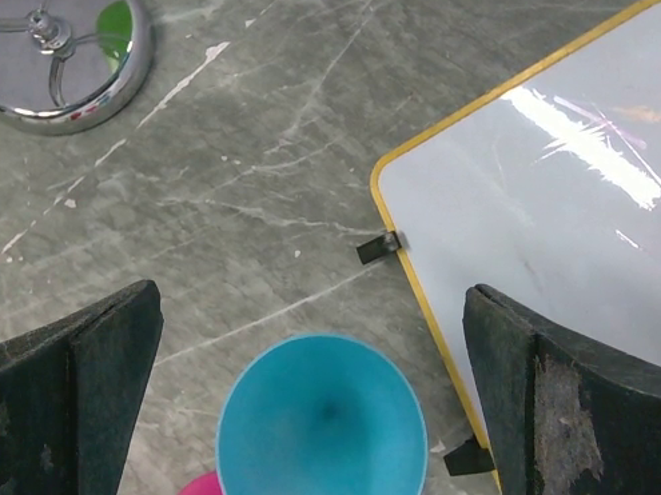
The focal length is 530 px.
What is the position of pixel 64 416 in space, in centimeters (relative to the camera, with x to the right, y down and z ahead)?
(-4.7, 3.0, 9.4)

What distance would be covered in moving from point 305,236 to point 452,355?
0.433 feet

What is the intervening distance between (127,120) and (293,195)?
5.72 inches

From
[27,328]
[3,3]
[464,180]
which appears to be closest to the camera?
[464,180]

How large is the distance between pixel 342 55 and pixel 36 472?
1.252ft

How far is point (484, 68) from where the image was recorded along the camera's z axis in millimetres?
405

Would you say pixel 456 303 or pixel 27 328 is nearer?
pixel 456 303

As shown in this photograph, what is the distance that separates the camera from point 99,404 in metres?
0.108

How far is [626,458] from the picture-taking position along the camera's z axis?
72 millimetres

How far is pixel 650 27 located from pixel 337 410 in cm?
26.7

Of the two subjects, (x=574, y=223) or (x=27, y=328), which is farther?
(x=27, y=328)

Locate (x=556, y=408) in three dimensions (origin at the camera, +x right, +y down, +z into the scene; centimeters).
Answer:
(4.0, 2.8, 9.3)

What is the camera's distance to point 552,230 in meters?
0.300

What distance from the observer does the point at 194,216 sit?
0.391 meters

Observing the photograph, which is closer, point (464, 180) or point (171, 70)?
point (464, 180)

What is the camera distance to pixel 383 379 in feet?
0.759

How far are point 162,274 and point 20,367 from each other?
0.310 m

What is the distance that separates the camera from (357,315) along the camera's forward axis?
1.226 feet

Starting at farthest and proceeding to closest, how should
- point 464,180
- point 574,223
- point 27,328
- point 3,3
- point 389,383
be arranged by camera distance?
point 3,3 > point 27,328 > point 464,180 > point 574,223 > point 389,383

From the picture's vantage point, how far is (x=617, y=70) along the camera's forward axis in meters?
0.274

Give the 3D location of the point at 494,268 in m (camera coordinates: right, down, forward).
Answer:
(0.100, 0.013, 0.319)

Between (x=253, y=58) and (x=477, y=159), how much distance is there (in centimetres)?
20.3

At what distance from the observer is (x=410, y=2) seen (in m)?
0.418
